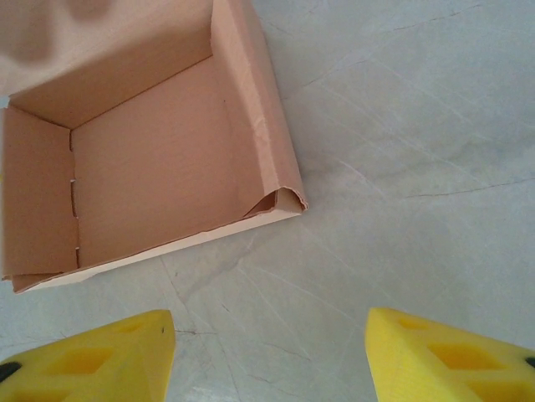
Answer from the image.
Horizontally, the box at pixel (151, 167) is offset from the gripper to the left.
To bring the jaws onto the box at pixel (151, 167) vertically in the wrist view, the gripper should travel 0.005 metres up.
